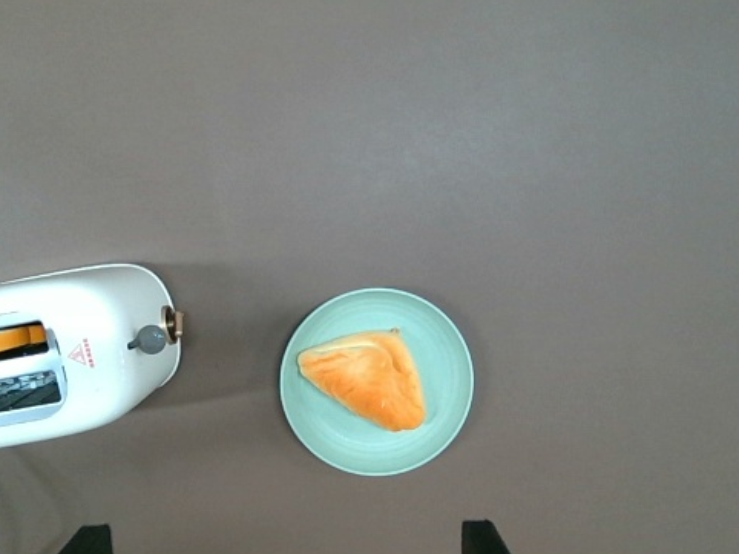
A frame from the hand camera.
How far laterally do the gripper fingers have to travel to be aligned with the button located at x=151, y=339?
Answer:
left: 13.7 centimeters
Can you tell how far the button located at x=151, y=339 is from the camera?
Answer:
approx. 48.0 centimeters
